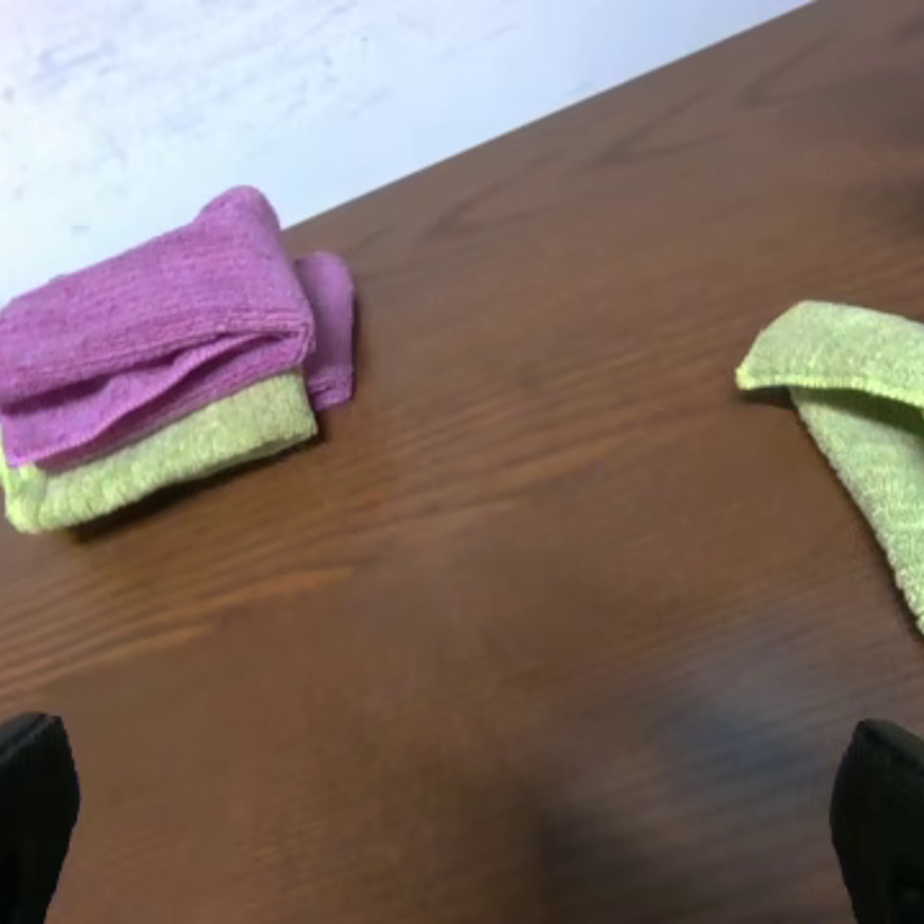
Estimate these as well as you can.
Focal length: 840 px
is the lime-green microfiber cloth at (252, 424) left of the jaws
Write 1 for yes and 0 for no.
1

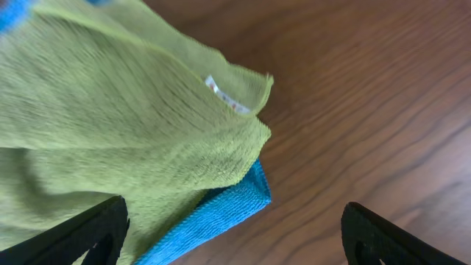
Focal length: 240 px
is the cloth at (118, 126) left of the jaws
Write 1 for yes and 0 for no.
1

